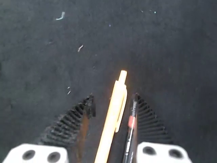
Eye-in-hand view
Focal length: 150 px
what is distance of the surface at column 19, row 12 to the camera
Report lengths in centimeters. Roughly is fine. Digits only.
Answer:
13
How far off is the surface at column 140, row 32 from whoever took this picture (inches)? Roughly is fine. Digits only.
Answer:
5
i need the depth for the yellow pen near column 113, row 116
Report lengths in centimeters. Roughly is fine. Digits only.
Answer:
15
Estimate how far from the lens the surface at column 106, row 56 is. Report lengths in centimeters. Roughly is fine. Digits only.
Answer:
14
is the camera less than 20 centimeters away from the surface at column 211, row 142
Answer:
Yes.
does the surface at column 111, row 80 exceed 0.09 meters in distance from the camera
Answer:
Yes.
